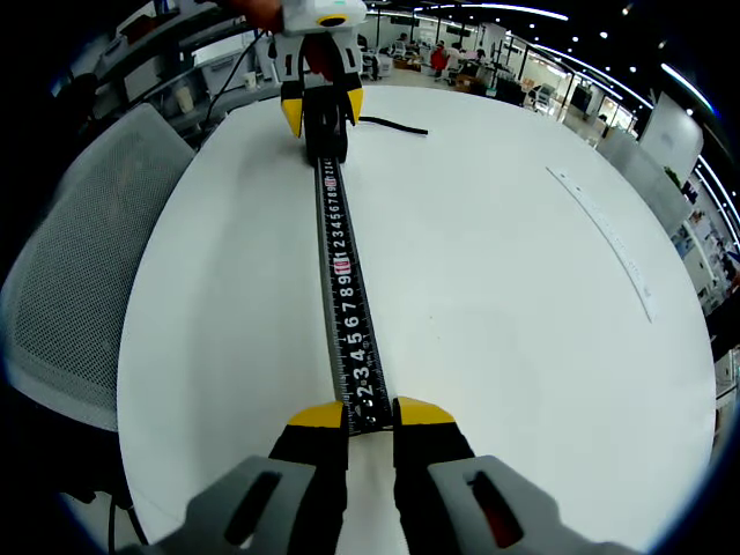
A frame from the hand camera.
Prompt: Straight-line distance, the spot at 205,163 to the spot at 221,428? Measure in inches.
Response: ~13.9 in

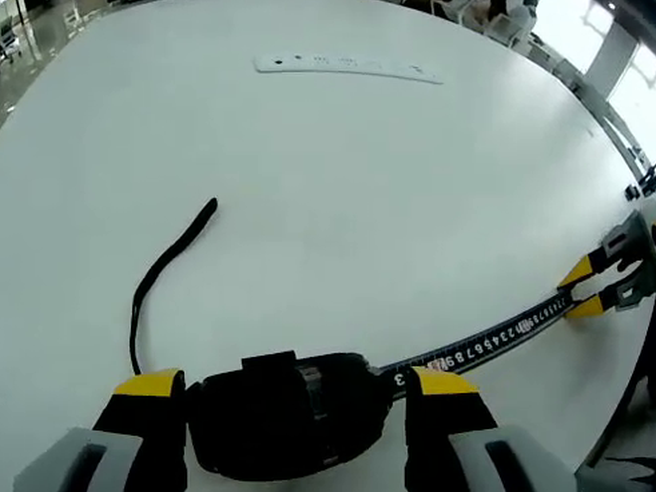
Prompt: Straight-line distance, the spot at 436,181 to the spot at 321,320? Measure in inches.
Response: ~7.2 in

